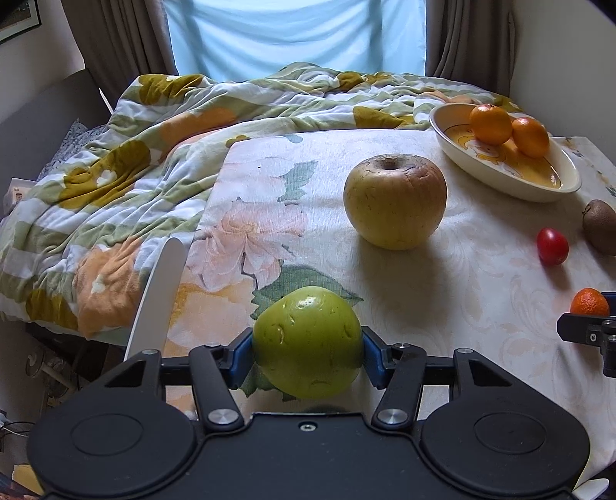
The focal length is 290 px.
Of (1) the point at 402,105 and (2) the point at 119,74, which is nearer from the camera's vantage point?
(1) the point at 402,105

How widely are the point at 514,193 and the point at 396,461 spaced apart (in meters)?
0.264

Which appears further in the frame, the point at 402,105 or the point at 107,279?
the point at 402,105

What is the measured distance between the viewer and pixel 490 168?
0.205 m

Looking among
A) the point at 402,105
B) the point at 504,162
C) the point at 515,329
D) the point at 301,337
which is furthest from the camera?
the point at 402,105

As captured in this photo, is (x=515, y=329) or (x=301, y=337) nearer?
(x=301, y=337)

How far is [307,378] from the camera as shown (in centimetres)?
11.4

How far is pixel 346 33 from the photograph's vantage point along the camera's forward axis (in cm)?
106.6

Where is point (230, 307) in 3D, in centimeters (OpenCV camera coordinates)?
(-5.2, 2.6, 18.6)

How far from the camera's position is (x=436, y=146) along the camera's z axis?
290mm

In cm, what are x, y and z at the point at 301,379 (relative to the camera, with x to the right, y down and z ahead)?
(-0.3, 4.6, 11.5)

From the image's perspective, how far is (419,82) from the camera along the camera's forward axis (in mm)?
939

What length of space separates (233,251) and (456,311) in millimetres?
165

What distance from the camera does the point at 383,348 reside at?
10.5cm

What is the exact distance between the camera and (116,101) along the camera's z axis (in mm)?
1060

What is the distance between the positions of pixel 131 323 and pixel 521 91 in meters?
1.703

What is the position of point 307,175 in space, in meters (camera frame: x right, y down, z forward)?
(0.000, -0.090, 0.268)

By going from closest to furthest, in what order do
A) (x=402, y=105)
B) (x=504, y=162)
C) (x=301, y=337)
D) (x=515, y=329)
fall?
(x=301, y=337), (x=515, y=329), (x=504, y=162), (x=402, y=105)

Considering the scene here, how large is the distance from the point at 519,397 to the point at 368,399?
0.095 metres

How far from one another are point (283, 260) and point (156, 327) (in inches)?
3.90

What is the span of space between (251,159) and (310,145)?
0.224ft

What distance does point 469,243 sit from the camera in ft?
0.654

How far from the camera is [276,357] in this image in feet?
0.380
